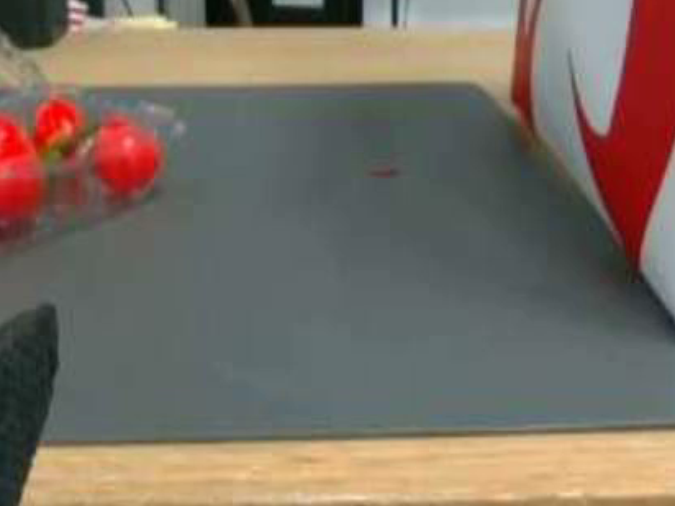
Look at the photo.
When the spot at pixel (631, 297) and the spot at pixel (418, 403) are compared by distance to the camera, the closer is the spot at pixel (418, 403).
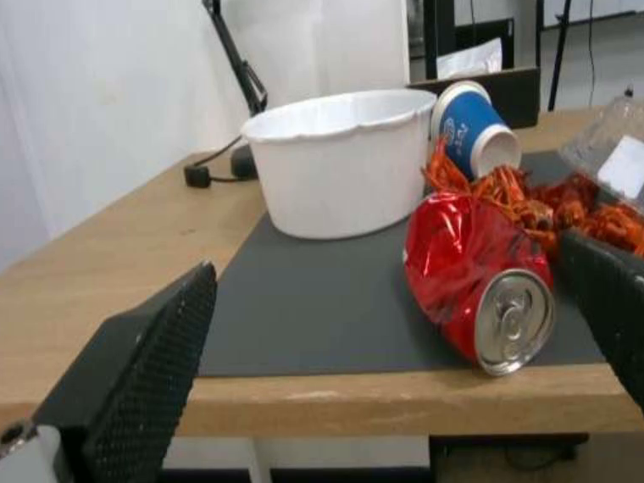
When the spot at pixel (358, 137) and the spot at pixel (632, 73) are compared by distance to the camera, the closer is the spot at pixel (358, 137).
